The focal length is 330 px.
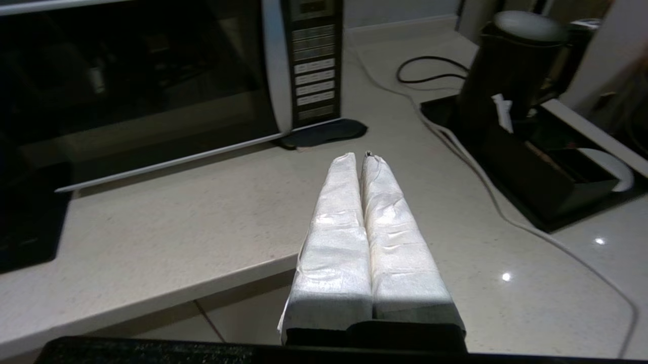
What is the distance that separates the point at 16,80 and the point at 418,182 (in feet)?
1.865

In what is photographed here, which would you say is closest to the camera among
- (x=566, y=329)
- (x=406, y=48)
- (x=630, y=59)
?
(x=566, y=329)

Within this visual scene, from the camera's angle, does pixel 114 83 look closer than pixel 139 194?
Yes

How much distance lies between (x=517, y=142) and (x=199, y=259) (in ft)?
1.646

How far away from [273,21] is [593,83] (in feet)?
5.644

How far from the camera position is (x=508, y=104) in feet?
1.702

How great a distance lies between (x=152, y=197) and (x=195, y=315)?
0.207 m

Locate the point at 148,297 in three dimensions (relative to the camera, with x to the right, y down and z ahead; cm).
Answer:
(-23.1, 15.0, 42.1)

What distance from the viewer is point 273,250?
18.34 inches

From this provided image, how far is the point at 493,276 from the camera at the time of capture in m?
0.438

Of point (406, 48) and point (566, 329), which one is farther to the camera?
point (406, 48)

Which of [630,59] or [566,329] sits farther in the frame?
[630,59]

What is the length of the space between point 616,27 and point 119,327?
1.926 meters

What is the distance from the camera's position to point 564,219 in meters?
0.475

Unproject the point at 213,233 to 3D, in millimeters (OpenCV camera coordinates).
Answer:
(-167, 76, 486)

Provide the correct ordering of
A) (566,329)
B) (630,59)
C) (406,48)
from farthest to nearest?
(630,59) > (406,48) > (566,329)

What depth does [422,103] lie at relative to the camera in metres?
0.673

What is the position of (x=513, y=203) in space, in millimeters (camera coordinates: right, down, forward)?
(299, 33, 512)

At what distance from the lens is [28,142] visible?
43.9 centimetres

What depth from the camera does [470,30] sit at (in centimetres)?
101.7

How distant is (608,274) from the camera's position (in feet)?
1.418

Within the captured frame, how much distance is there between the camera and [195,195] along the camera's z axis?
0.536 metres

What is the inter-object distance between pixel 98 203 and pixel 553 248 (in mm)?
705
